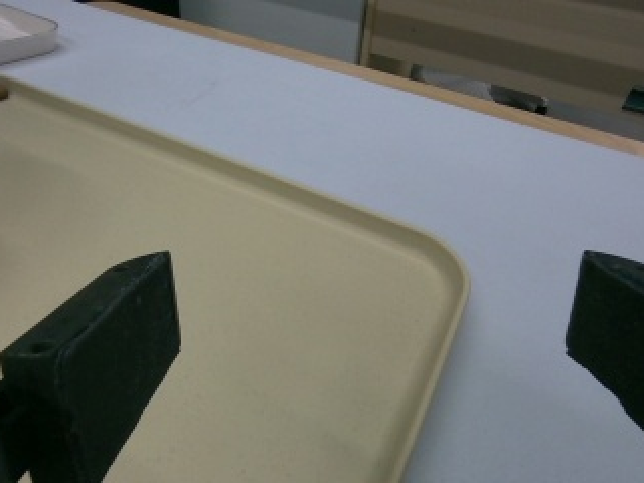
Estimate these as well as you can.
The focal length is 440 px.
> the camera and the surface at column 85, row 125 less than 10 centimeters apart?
No
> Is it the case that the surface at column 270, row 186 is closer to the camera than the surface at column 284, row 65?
Yes
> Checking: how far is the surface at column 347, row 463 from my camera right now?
About 14.0 centimeters.
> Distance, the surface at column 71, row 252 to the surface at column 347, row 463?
I'd say 15.5 centimeters.
